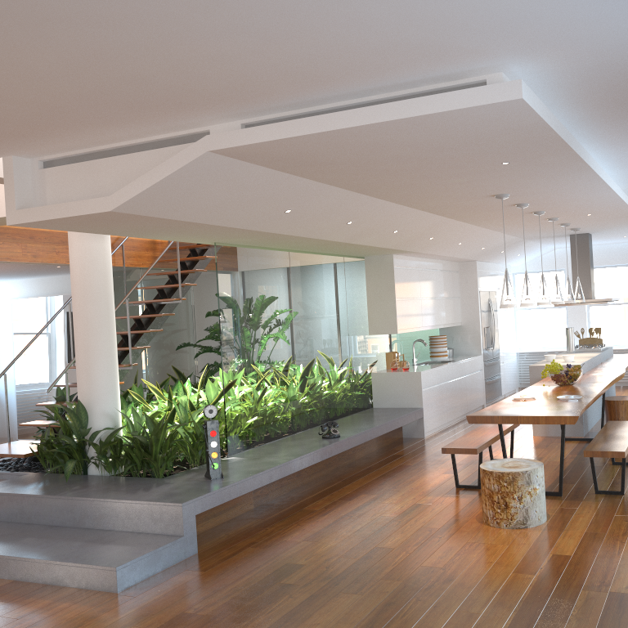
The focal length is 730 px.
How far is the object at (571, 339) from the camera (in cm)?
1027.2
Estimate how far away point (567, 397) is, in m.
6.41
